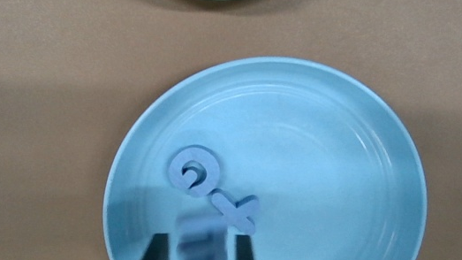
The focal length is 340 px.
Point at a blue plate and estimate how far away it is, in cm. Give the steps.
Location: (301, 137)
Endpoints: (104, 225), (420, 165)
Size in the image = √((420 - 104)² + (225 - 165)²) = 322 px
Actual size ≈ 18.9 cm
Distance = focal length · actual size / size in the image = 340 · 18.9 / 322 = 20.0 cm
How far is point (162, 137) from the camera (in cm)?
20.7
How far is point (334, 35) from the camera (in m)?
0.211
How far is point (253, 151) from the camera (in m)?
0.217
